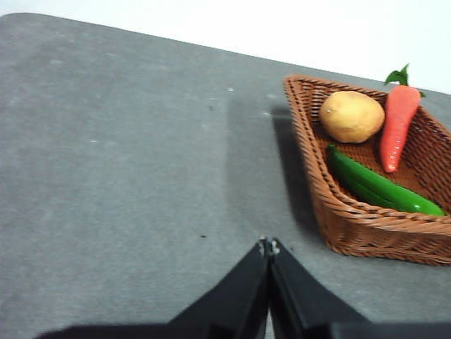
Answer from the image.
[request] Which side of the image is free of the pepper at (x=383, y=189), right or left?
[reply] left
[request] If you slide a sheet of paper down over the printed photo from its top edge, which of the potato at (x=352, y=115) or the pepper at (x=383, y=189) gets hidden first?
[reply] the potato
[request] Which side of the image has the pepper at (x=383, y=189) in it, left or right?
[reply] right
